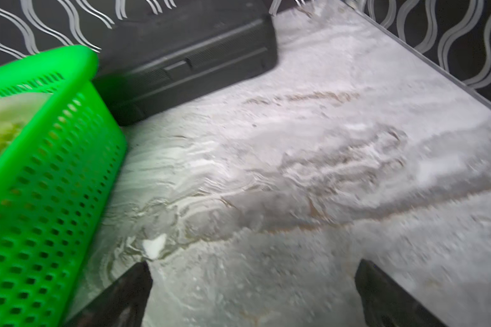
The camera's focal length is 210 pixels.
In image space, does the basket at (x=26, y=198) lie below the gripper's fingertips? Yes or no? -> No.
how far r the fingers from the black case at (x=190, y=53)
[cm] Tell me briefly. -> Distance is 22.1 centimeters.
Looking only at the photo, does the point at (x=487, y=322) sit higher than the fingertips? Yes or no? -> No.
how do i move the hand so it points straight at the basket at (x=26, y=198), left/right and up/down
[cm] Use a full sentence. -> Move the gripper 14.9 centimeters to the left and 0.3 centimeters up.
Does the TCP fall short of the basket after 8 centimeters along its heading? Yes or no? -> no
